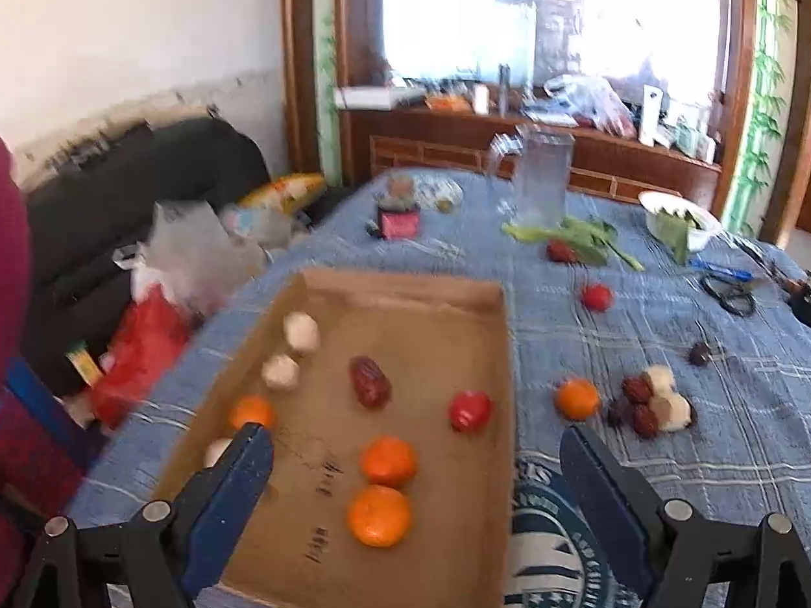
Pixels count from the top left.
proximity winner the red fruit vs the shallow cardboard tray: The shallow cardboard tray.
more remote of the red date and the black sofa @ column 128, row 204: The black sofa.
width of the red fruit: 3.0 cm.
real distance the red fruit @ column 470, row 410 to the tangerine @ column 577, row 399: 8.3 cm.
